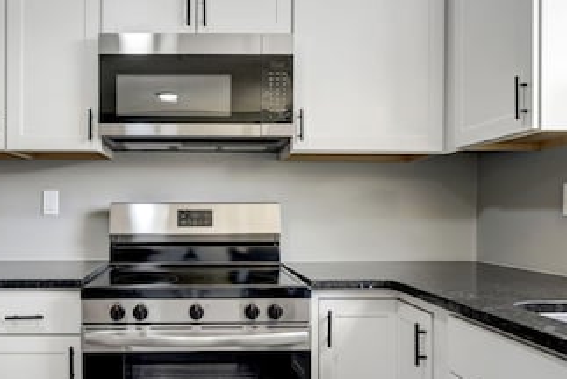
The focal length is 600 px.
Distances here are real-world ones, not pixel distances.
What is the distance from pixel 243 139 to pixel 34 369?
1.15 m

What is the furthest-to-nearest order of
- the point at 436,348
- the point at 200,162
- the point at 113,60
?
the point at 200,162
the point at 113,60
the point at 436,348

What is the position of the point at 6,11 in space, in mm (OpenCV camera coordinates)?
(-1070, -688, 2244)

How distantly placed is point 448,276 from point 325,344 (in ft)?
1.66

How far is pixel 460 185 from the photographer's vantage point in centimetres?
285

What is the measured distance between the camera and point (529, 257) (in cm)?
241

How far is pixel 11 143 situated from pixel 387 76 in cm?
149

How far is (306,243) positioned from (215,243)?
0.43 meters

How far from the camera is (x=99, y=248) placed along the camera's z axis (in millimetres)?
2593

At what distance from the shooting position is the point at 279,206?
8.66 feet

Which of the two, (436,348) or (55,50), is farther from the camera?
(55,50)

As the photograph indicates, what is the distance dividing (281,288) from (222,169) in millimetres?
843

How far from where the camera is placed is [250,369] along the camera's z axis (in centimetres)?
199

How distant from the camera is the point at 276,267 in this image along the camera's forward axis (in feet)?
8.16

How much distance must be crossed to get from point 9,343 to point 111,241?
0.65 m

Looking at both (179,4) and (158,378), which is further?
(179,4)

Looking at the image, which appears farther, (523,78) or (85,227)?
(85,227)

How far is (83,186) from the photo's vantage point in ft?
8.52

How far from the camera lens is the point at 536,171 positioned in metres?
2.39

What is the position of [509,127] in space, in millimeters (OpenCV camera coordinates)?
(687, -186, 1978)

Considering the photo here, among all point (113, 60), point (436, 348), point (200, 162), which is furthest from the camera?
point (200, 162)

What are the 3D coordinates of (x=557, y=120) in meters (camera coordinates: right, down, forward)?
(0.76, -0.19, 1.83)

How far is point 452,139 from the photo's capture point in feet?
7.95
